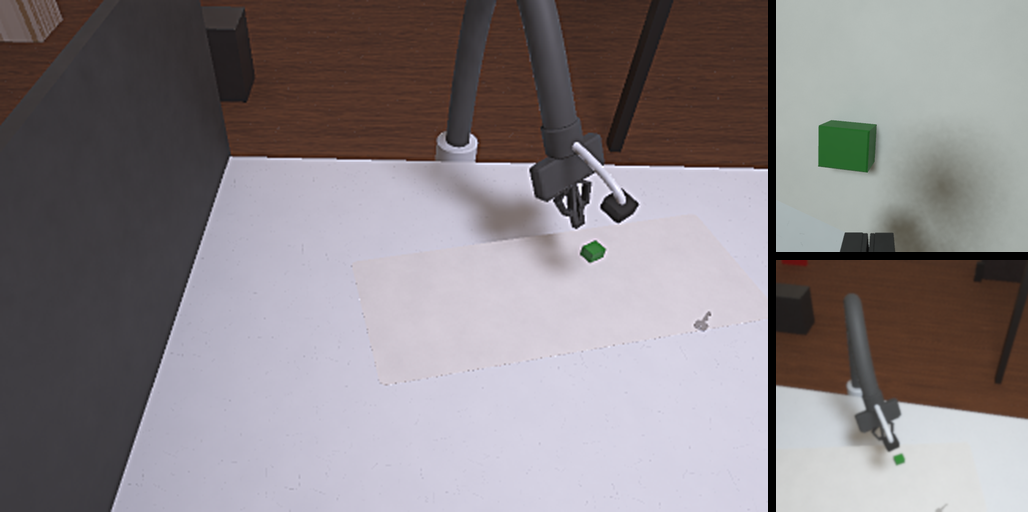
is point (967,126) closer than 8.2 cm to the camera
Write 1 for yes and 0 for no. 0
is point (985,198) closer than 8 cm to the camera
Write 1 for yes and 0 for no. 0
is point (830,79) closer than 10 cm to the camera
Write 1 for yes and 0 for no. 0
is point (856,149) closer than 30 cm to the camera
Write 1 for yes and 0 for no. 1
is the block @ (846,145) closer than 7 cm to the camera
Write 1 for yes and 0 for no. 0
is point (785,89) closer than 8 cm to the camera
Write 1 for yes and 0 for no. 0
